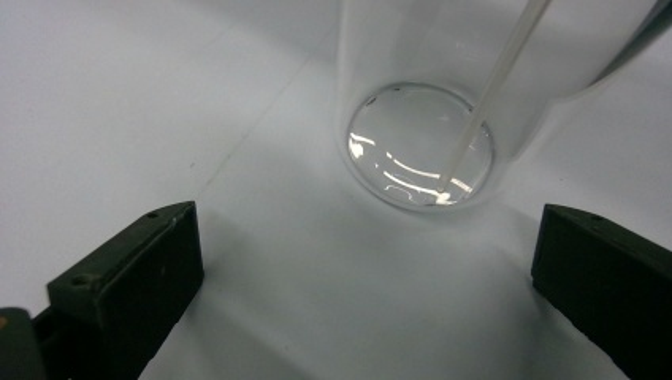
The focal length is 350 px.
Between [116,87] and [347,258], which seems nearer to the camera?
[347,258]

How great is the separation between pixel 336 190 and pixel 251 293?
0.132 feet

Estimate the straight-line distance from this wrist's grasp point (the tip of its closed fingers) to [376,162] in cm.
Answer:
1.7

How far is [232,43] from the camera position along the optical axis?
0.451ft

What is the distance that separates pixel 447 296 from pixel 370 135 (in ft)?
0.191

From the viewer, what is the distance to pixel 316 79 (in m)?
0.131

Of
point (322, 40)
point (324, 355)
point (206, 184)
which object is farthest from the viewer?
point (322, 40)

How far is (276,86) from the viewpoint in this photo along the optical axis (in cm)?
12.9

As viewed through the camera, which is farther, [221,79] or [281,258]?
[221,79]

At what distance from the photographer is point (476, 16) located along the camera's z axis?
0.496 feet

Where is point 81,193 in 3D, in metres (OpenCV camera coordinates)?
(-0.079, 0.001, 0.107)

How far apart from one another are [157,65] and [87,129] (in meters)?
0.034

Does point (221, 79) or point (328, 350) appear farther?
point (221, 79)

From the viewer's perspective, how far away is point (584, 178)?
117mm

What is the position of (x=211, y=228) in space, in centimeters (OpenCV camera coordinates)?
(-3.7, 1.2, 10.4)

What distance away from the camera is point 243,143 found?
117mm

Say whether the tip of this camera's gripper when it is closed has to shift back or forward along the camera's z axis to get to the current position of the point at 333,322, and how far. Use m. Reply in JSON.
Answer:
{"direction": "back", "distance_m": 0.019}

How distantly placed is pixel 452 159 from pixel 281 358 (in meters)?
0.082

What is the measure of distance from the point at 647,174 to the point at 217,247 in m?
0.145

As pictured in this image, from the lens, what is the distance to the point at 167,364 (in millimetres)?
87

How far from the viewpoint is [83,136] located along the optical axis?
0.116m

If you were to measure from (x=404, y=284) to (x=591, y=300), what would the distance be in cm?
4.4

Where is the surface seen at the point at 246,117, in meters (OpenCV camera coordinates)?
(-0.031, -0.025, 0.122)

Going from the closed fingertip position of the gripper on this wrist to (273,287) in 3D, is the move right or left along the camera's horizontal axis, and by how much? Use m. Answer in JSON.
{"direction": "left", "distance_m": 0.026}

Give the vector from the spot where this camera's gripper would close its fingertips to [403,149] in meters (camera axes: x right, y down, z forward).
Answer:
(0.015, -0.020, 0.007)

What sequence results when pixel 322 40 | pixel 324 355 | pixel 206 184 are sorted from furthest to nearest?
1. pixel 322 40
2. pixel 206 184
3. pixel 324 355

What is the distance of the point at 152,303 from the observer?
0.063 metres
